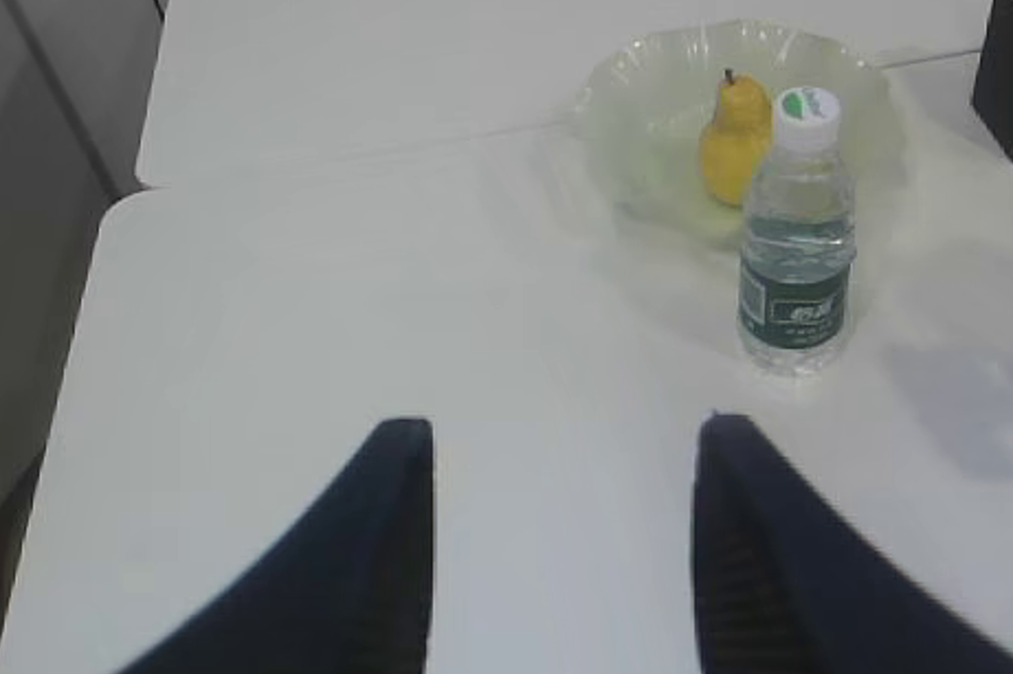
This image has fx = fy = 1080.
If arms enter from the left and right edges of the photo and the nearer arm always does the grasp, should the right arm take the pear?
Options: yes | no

yes

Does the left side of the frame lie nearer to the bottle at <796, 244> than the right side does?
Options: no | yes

no

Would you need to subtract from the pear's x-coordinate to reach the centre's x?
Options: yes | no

yes

